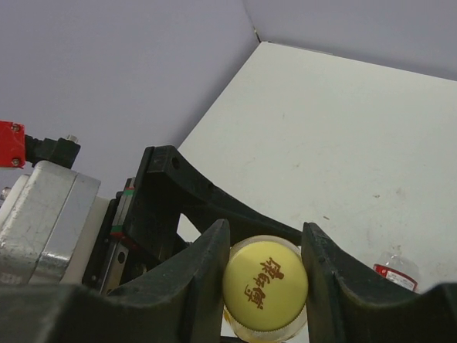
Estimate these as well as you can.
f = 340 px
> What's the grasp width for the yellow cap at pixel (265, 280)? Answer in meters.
0.027 m
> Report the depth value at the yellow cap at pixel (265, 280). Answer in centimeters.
10.5 cm
